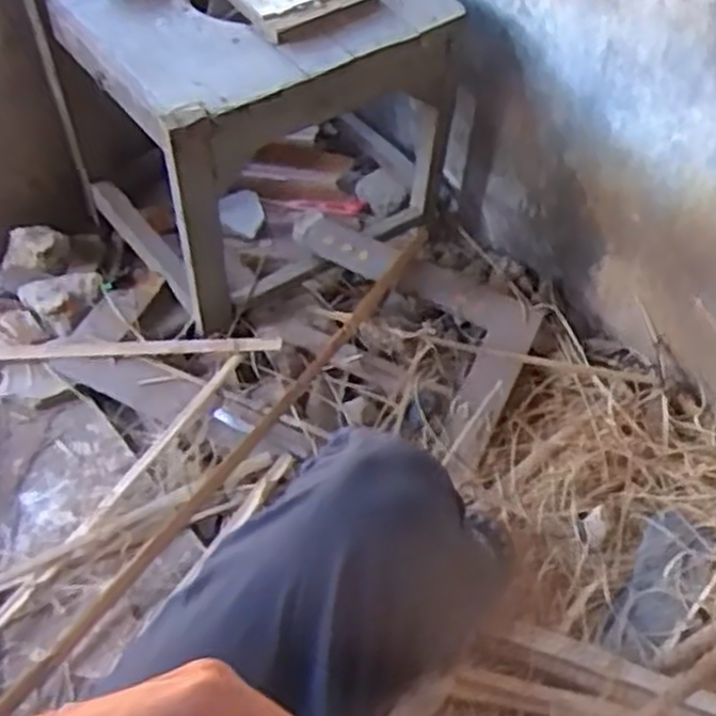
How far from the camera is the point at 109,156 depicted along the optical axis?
1.39m

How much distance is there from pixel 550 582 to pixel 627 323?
411 millimetres

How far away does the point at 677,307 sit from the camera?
114.2cm

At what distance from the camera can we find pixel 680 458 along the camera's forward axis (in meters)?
1.13

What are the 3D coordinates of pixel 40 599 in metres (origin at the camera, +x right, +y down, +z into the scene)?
(-0.368, 0.279, 1.046)

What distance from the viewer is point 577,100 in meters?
1.09

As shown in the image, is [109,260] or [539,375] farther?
[109,260]

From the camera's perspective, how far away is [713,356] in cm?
112.0

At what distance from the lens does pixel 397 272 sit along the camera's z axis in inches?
51.66

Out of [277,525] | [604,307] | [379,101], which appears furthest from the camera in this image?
[379,101]

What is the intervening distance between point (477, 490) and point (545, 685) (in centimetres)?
26.1

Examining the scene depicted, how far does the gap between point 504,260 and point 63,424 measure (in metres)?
0.72

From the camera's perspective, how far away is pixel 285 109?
988 millimetres

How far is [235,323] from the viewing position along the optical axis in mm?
1274

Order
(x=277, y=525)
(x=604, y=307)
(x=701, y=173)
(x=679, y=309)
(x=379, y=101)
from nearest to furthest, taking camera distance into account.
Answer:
(x=277, y=525), (x=701, y=173), (x=679, y=309), (x=604, y=307), (x=379, y=101)

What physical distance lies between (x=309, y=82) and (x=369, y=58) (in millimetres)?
104

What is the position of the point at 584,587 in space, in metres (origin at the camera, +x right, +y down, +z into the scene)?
(0.278, 0.280, 1.045)

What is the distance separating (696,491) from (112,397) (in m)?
0.80

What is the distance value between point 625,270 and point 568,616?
1.576 feet

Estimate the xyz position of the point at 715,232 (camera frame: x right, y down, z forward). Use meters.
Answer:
(0.440, -0.155, 1.010)

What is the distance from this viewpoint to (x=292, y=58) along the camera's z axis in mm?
1036

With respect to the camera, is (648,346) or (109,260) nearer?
(648,346)
